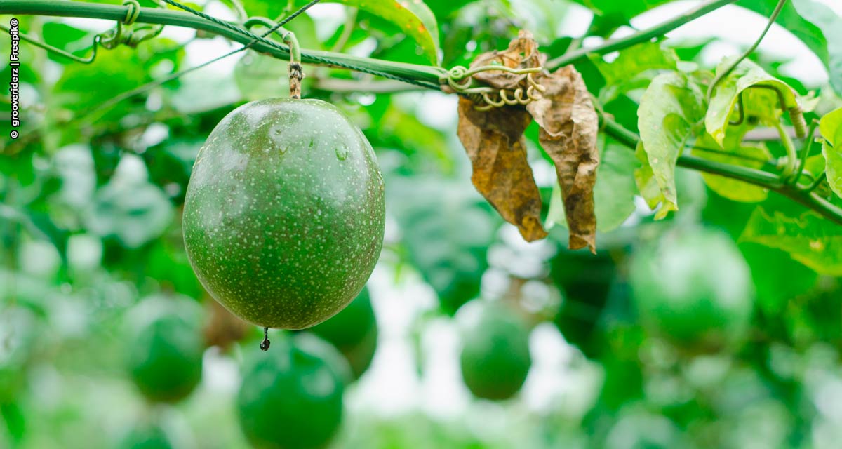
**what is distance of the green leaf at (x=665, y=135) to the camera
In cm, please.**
37 cm

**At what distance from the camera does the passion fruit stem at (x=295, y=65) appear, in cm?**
34 cm

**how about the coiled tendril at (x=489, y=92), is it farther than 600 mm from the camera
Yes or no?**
no

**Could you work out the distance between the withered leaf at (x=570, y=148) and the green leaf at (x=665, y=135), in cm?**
3 cm

